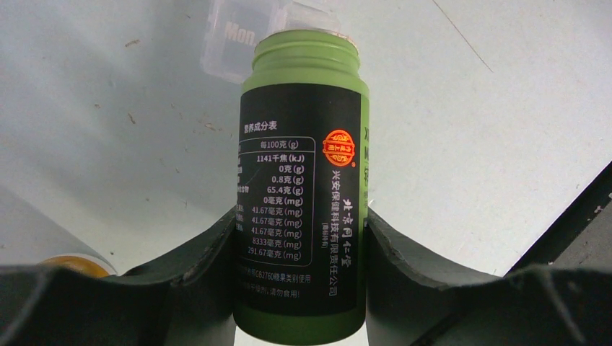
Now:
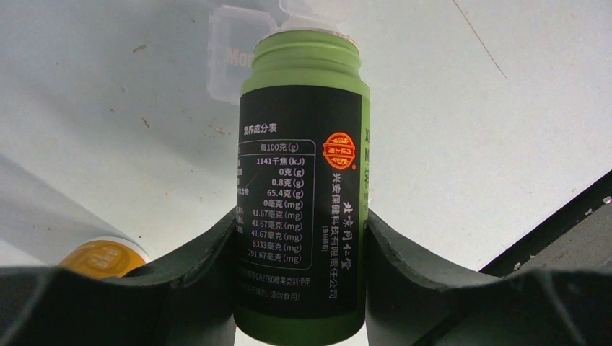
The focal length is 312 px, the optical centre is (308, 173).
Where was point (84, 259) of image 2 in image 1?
hidden
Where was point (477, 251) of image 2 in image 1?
[490, 259]
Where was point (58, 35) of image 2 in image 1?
[49, 30]
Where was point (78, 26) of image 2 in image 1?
[71, 21]
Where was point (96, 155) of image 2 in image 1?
[72, 155]
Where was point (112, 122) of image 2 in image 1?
[95, 118]
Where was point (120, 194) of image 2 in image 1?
[95, 201]
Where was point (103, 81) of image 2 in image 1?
[91, 75]
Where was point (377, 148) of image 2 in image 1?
[376, 144]
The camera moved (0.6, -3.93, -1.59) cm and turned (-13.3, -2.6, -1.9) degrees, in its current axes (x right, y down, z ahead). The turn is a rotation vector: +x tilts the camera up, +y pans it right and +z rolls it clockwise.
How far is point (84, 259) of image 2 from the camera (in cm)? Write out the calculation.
Match in image 1: hidden, so can't triangulate
Depth ≈ 16.6 cm
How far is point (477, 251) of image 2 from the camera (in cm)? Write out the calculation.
Match in image 1: (490, 259)
Lens distortion: small
With the camera's turn undone = (490, 259) rotated by (13.3, 2.6, 1.9) degrees = (500, 192)
Disparity in y = 192 - 251 = -59 px
Pixels from centre = 192 - 173 = 19 px
Depth = (focal length · move down - pixels from centre · move ahead) / disparity = (312 · (-3.93) - 19 · (-1.59)) / (-59) = (-1226.16 - (-30.21)) / (-59) = -1195.95 / (-59) = 20.3 cm
